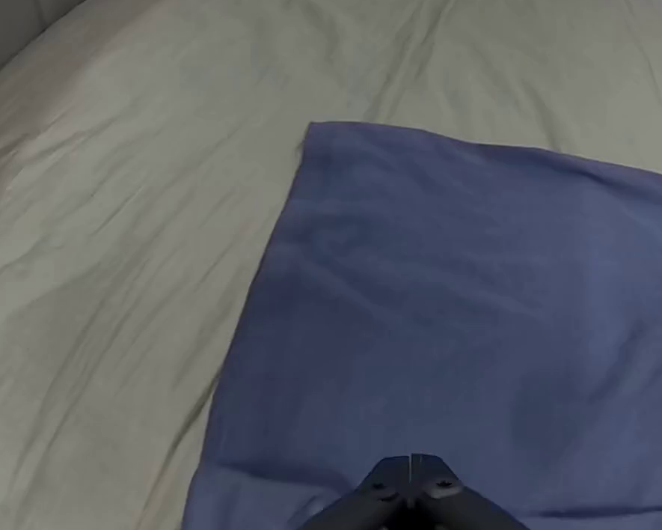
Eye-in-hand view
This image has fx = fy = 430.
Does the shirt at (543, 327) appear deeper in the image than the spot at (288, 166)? No
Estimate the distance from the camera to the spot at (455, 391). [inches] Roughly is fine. Around 8 in
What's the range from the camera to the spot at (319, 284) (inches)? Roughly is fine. Around 9 in
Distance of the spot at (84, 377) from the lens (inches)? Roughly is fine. Around 8 in
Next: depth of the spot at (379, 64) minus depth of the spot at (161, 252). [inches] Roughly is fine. Around 4 in
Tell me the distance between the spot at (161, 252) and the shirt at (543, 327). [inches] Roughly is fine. Around 9 in
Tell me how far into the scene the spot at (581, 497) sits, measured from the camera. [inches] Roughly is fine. Around 6 in
